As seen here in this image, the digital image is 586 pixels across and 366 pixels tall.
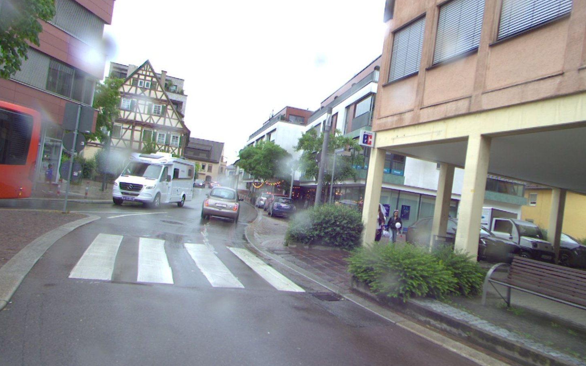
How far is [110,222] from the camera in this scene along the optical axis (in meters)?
11.6

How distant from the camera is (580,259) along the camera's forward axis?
14.3 m

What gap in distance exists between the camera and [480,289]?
6.86m

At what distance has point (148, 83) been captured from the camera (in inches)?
1868

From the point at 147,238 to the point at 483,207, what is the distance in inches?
303

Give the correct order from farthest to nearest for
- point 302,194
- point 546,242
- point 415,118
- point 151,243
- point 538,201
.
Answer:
point 302,194 → point 538,201 → point 546,242 → point 415,118 → point 151,243

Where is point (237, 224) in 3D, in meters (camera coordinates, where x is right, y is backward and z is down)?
(-2.47, -17.90, 1.81)

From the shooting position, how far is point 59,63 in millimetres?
20193

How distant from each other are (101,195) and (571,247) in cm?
2350

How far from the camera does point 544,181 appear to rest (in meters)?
13.4

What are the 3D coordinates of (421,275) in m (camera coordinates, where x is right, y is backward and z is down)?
(2.07, -6.23, 1.43)

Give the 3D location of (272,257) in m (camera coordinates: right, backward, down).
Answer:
(-0.51, -10.00, 1.80)

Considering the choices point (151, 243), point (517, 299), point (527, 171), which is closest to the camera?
point (517, 299)

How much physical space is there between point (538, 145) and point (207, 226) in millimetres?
10986

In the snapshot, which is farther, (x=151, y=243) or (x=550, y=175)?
(x=550, y=175)

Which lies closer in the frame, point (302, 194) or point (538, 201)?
point (538, 201)

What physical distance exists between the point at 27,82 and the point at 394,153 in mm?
16510

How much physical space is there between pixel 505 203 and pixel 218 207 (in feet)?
76.7

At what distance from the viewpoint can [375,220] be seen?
38.4 ft

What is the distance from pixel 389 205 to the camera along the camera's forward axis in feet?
92.9

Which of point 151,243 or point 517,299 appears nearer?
point 517,299

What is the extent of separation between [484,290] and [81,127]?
11.4m

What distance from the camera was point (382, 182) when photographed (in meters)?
11.8
